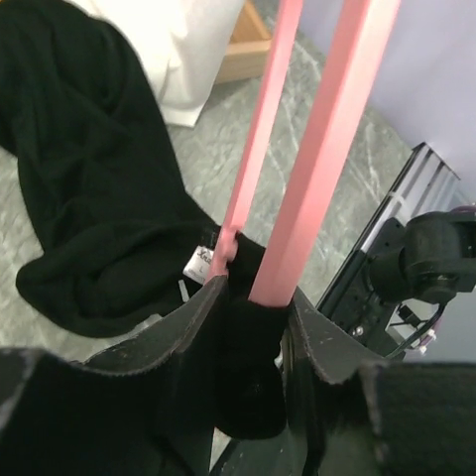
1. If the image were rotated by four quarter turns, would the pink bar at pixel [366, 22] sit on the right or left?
Right
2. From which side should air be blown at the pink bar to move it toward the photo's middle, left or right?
Right
